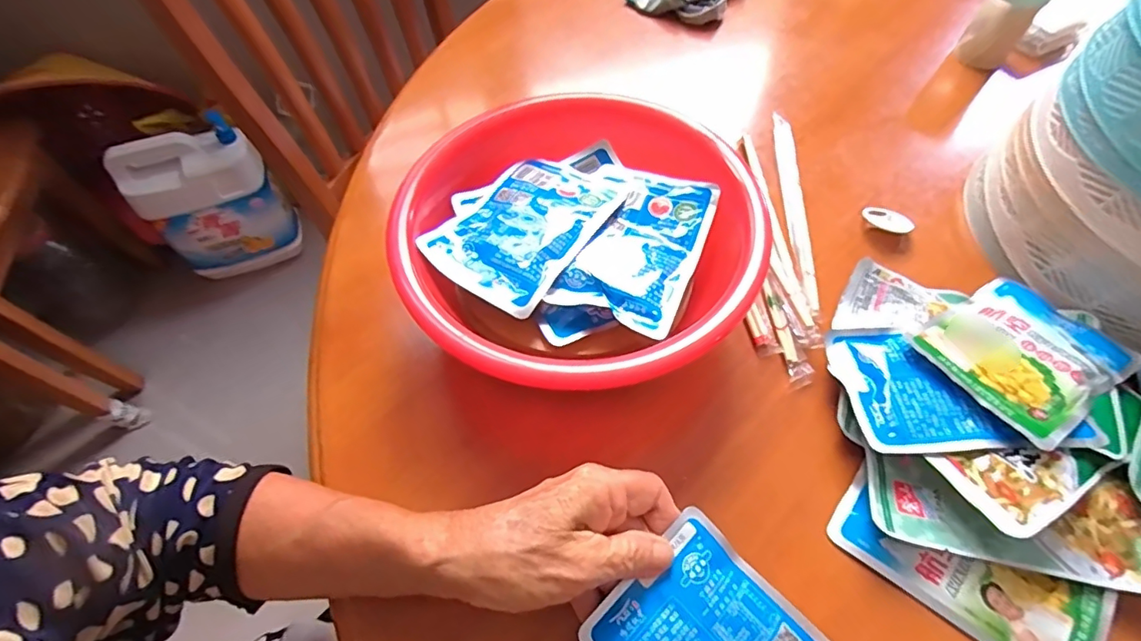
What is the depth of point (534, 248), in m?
0.351
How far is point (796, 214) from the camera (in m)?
0.421
